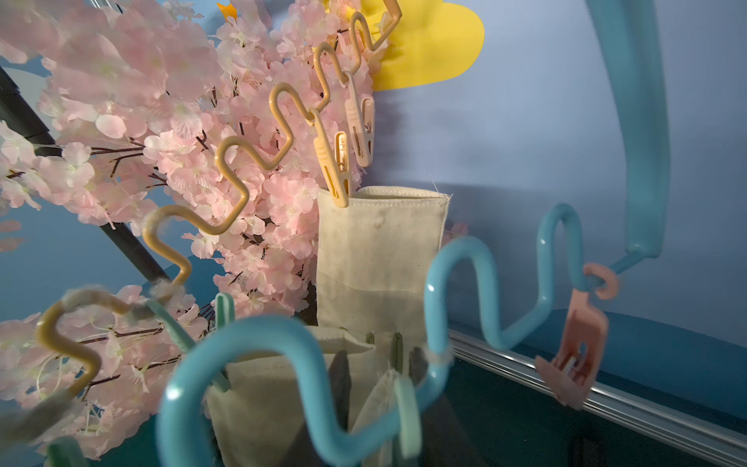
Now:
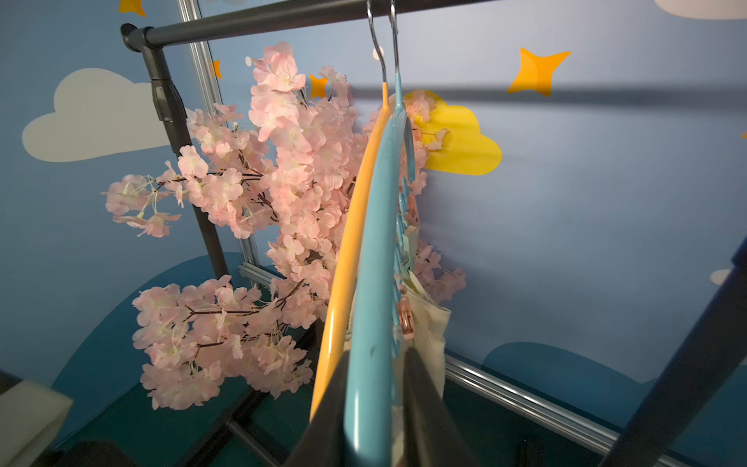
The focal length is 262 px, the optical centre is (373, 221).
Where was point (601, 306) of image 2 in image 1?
[687, 246]
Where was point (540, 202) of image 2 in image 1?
[559, 93]
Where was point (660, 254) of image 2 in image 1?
out of view
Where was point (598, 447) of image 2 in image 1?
[696, 450]
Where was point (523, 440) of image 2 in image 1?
[575, 437]
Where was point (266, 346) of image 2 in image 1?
hidden
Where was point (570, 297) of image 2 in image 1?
[628, 240]
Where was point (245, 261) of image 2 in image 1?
hidden
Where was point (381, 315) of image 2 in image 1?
moved
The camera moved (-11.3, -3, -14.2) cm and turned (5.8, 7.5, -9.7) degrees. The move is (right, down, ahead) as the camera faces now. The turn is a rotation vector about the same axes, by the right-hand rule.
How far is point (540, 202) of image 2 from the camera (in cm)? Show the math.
Match in image 1: (559, 93)
Lens distortion: small, but non-square pixels can throw off triangulation
Depth by eye ≈ 41.9 cm
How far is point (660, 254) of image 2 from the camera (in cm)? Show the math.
Match in image 1: out of view, so can't triangulate
Depth by eye ≈ 37.3 cm
